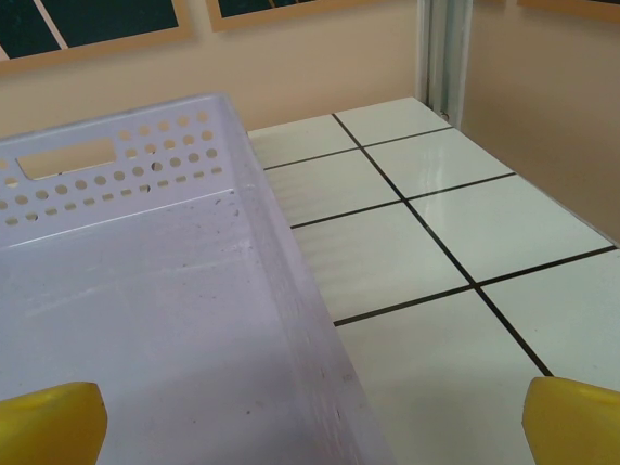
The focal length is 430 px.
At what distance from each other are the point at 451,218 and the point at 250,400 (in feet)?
0.609

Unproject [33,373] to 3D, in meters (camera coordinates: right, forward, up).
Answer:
(-0.152, 0.229, -0.078)

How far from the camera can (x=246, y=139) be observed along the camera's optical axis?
0.247 metres

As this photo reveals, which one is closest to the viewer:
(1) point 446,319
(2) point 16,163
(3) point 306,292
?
(3) point 306,292

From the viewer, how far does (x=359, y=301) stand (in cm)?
24.7

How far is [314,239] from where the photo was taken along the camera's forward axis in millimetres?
301

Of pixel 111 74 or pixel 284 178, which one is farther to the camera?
pixel 111 74

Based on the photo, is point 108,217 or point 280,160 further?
point 280,160

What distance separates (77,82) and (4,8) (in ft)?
0.253

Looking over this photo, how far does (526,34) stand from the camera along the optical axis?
0.374 m

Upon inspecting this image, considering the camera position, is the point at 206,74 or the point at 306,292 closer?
the point at 306,292

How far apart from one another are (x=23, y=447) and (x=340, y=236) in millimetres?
244

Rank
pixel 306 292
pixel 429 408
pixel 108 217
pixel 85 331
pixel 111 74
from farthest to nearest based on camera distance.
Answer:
pixel 111 74 → pixel 108 217 → pixel 85 331 → pixel 429 408 → pixel 306 292

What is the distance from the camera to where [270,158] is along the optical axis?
1.345 ft

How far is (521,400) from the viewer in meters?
0.187

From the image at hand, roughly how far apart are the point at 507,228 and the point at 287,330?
0.164 metres

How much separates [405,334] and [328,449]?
75mm

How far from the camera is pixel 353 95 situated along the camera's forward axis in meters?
0.500

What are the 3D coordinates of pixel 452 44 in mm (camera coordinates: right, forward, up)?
(153, 465, 201)

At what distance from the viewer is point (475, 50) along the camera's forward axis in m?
0.449

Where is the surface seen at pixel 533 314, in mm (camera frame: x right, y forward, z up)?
(118, 224, -43)

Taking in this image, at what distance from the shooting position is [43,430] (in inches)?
2.86

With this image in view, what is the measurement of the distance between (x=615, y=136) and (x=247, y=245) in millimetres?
274
